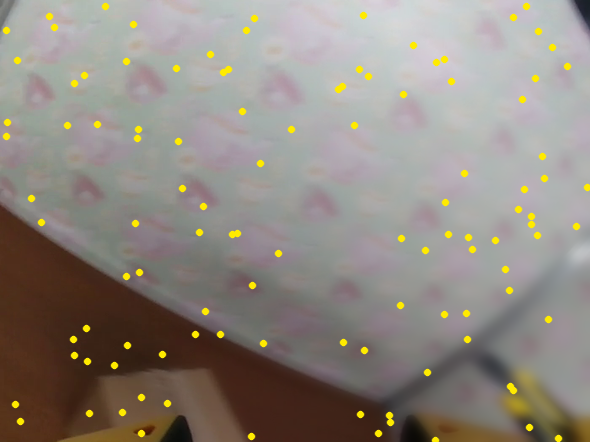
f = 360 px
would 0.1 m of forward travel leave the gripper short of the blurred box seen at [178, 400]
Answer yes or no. Yes
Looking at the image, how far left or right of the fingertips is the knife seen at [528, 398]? 0.160 m right
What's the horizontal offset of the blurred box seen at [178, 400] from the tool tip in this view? 0.114 m left
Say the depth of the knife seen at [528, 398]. 0.194 m
